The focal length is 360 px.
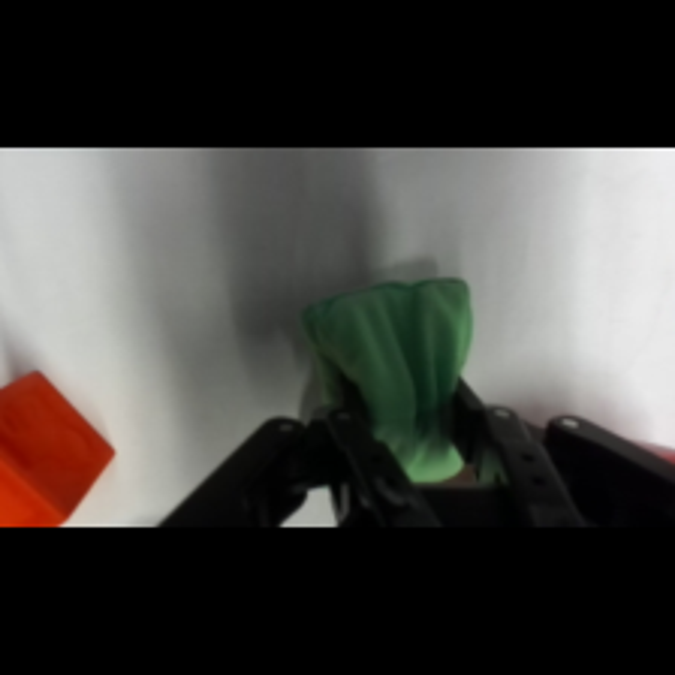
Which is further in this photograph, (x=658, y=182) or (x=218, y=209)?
(x=658, y=182)

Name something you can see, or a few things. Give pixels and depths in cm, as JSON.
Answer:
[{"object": "red block", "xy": [46, 453], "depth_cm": 14.9}]

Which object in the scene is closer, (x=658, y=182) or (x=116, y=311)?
(x=116, y=311)

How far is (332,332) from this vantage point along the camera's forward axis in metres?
0.147

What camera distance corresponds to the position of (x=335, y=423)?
0.109 metres

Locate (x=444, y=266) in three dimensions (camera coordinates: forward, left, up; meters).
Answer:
(0.196, -0.057, 0.041)

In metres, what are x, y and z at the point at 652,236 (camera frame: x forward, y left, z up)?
(0.218, -0.188, 0.063)

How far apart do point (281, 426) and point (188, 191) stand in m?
0.120

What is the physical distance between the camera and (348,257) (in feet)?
0.606

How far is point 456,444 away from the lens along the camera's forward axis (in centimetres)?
13.7

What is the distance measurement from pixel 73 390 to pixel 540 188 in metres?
0.259

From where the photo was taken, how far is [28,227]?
15.6 cm

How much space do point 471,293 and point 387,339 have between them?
8.5cm

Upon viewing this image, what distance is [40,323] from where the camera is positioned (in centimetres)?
16.4

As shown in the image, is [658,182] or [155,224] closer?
[155,224]

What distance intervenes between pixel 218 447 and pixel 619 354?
0.248 meters

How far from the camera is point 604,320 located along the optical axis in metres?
0.223

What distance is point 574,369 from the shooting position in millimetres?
225
